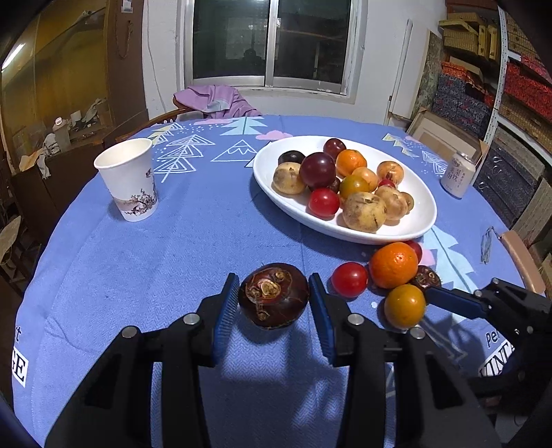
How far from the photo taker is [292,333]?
0.146 meters

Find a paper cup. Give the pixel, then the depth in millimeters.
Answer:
[129, 183], 184 millimeters

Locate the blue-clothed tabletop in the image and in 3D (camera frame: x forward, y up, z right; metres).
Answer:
[193, 241], at (0.205, -0.015, -0.080)

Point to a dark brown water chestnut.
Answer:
(273,295)

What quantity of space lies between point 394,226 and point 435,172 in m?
0.342

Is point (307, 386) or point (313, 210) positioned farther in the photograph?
point (313, 210)

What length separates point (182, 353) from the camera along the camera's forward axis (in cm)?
5.8

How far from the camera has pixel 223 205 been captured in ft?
0.814

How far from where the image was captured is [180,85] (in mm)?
1039

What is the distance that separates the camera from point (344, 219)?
0.206 meters

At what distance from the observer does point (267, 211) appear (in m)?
0.246

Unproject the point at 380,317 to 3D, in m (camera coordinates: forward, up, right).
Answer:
(0.155, -0.078, 0.094)

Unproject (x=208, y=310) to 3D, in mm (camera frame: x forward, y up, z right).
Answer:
(87, -37, -29)

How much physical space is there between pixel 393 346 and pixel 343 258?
140 mm

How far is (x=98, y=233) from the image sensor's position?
0.195 m

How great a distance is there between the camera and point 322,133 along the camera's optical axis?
448 mm

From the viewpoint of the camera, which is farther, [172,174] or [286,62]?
[286,62]

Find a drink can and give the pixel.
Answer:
[458,175]

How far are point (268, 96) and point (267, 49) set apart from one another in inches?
13.77

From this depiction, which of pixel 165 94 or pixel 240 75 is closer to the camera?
pixel 165 94

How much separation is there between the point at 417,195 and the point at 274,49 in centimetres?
134.3
